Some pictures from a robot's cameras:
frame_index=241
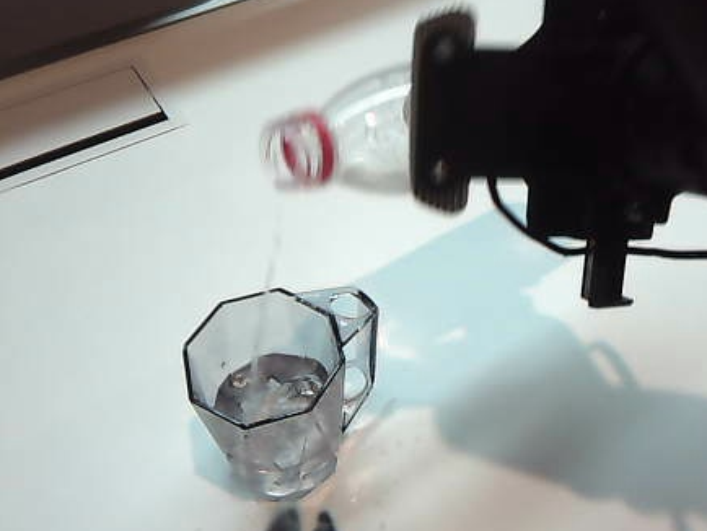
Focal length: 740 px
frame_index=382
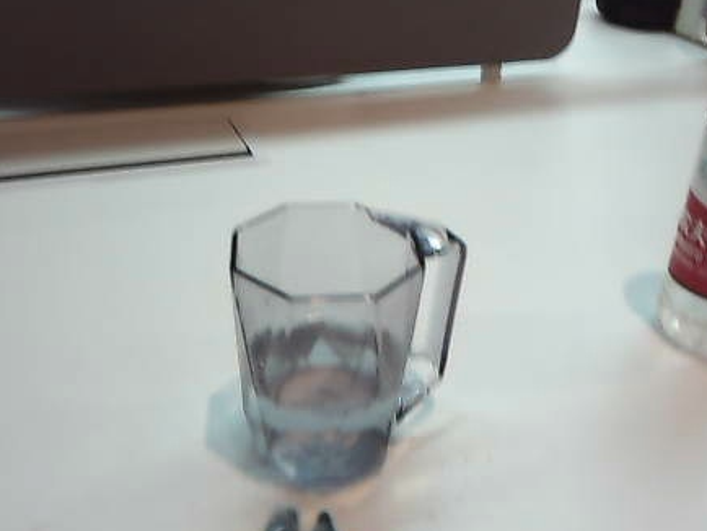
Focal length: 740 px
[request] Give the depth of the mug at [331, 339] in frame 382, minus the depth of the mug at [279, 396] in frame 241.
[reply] -16.6 cm.
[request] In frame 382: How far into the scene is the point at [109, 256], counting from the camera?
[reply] 48.5 cm.
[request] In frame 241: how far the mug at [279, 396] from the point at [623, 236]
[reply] 22.6 cm.
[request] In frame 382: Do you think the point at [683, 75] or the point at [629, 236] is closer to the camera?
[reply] The point at [629, 236].
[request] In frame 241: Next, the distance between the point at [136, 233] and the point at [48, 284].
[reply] 7.1 cm.
